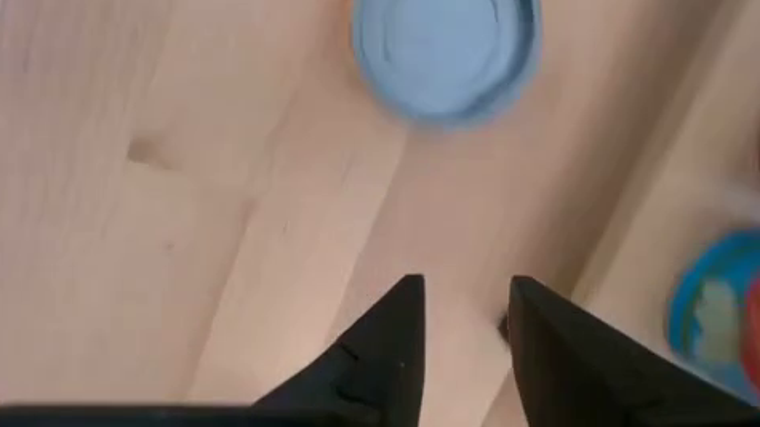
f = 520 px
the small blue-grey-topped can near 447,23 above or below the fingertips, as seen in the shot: above
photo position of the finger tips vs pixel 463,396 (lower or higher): higher
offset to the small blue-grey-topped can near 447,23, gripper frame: 0.1cm left, then 5.2cm up, then 8.4cm forward
